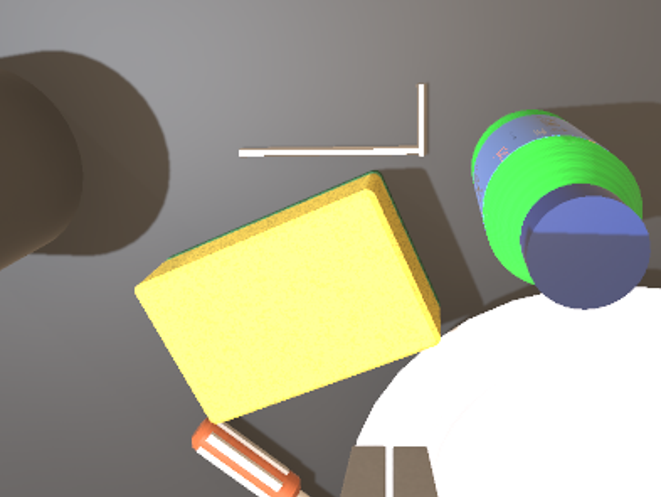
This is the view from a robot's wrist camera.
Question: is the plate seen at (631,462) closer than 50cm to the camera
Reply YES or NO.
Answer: YES

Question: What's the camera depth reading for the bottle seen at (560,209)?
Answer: The bottle seen at (560,209) sits 15.0cm from the camera.

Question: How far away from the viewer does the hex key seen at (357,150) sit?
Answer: The camera's distance to the hex key seen at (357,150) comes out to 25.4cm.

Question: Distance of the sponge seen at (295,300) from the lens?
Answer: By my estimate, the sponge seen at (295,300) is 24.4cm from the camera.

